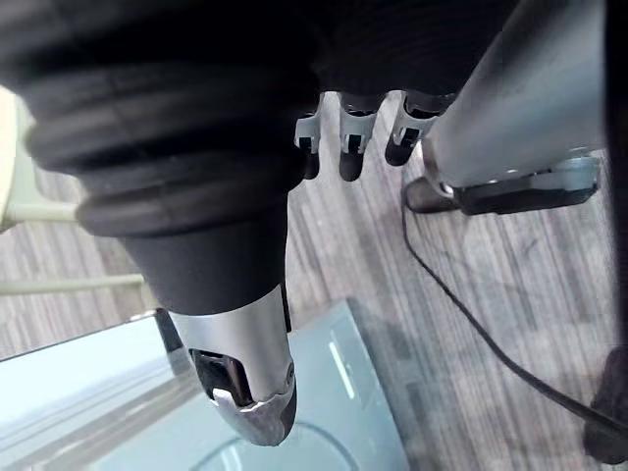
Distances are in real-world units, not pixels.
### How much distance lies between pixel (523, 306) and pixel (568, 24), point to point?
Around 51.2 centimetres

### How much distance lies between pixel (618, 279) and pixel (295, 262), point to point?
Around 53.3 centimetres

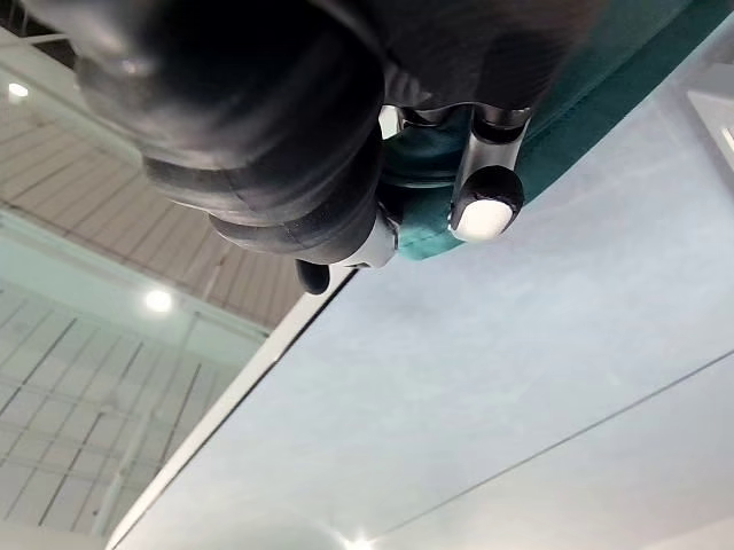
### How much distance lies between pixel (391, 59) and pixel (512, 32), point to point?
Around 2.3 centimetres

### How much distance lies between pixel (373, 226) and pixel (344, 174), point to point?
Around 3.8 centimetres

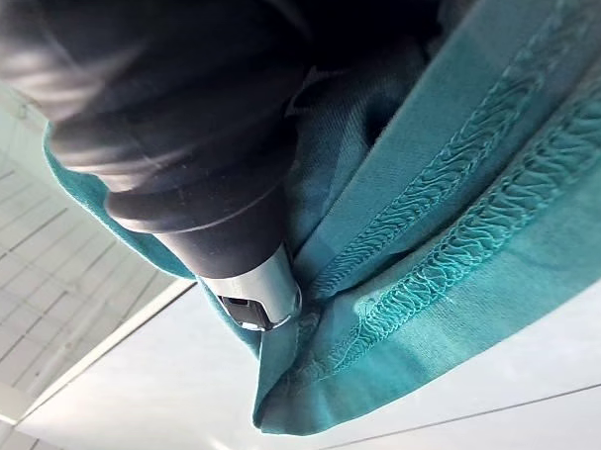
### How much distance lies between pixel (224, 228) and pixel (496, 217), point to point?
Around 5.8 centimetres

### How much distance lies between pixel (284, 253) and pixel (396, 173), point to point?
Around 3.3 centimetres

